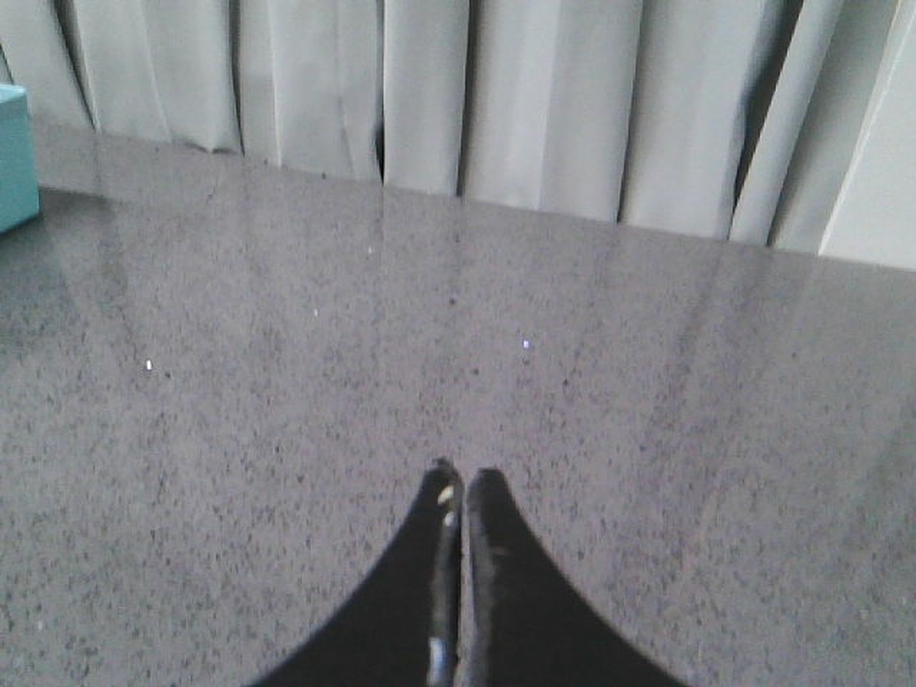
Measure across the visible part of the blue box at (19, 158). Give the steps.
True span ~ 10.8 cm
Edges: (19, 88), (19, 222)
Span in the image = 222 - 88 = 134 px
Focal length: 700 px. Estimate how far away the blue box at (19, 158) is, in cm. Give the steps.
Distance = focal length * true span / span in the image = 700 * 10.8 / 134 = 56.4 cm
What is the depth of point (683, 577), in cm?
33.7
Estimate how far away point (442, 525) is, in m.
0.092
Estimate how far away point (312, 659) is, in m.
0.066
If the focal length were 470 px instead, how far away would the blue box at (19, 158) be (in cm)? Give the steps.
Distance = focal length * true span / span in the image = 470 * 10.8 / 134 = 37.9 cm
